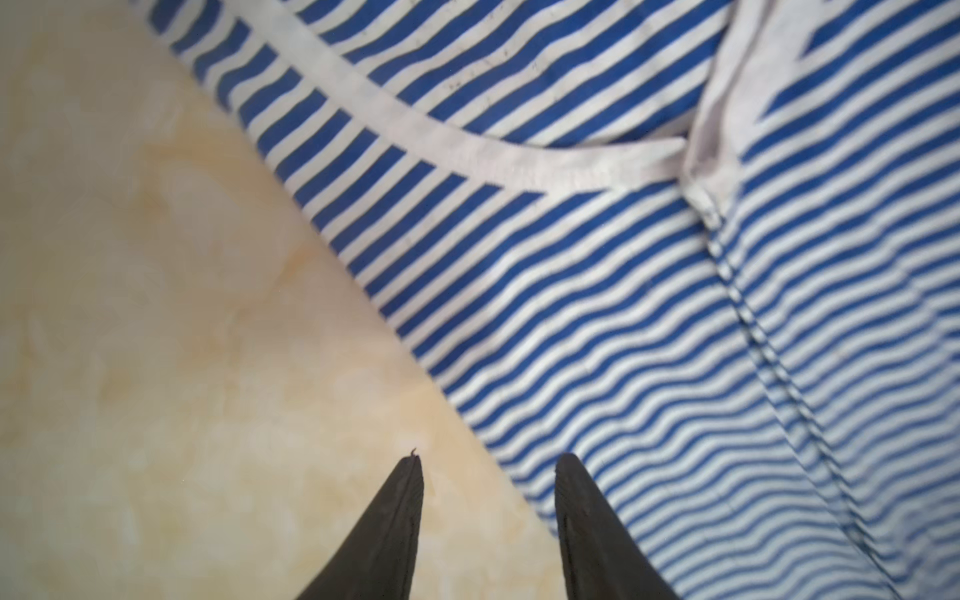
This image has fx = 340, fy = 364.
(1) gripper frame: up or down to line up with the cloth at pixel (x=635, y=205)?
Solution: Up.
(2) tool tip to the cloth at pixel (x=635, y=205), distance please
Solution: About 9.6 cm.
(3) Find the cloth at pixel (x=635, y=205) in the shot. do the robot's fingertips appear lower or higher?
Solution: Lower.
